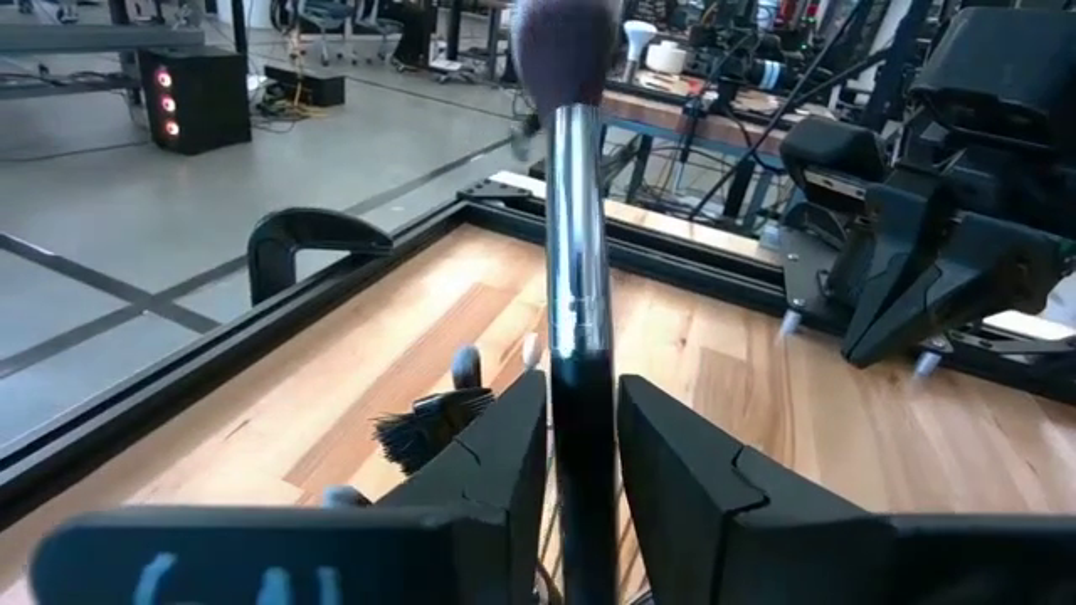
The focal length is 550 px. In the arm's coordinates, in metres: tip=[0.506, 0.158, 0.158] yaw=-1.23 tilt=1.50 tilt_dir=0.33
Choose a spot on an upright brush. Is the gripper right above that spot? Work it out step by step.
Upright brush: pixel (570, 252)
Going straight down, the gripper lands at: (592, 402)
Gap right in the image ≈ -0.009 m
Gap up in the image ≈ 0.004 m
Image right, in the arm's axes = (cos(yaw), sin(yaw)) = (cos(-1.23), sin(-1.23)) = (0.334, -0.942)
Image up, in the arm's axes = (-sin(yaw), cos(yaw)) = (0.942, 0.334)
Move = gap right × image right + gap up × image up = -0.009 × (0.334, -0.942) + 0.004 × (0.942, 0.334) = (0.001, 0.010) m
Goal = tip + move = (0.506, 0.158) + (0.001, 0.010) = (0.507, 0.168) m
Length of the move = √(0.001² + 0.010²) = 0.010 m
Lined up (within 0.02 m)? 0.010 < 0.02, so yes
